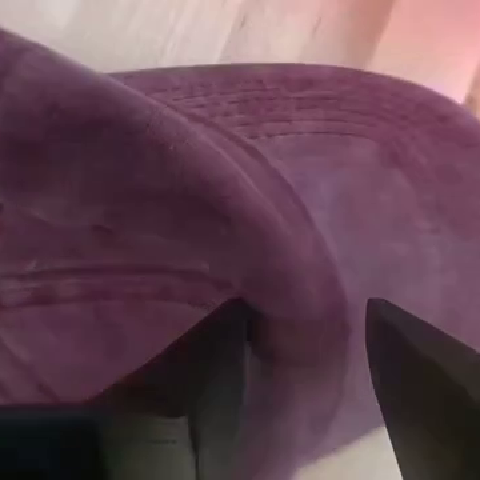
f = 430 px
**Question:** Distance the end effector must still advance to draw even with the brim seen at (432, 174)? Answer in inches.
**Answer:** Around 1.8in to go.

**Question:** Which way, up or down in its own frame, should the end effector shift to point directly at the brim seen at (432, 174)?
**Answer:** It's up.

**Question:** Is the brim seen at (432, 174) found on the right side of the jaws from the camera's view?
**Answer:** Yes

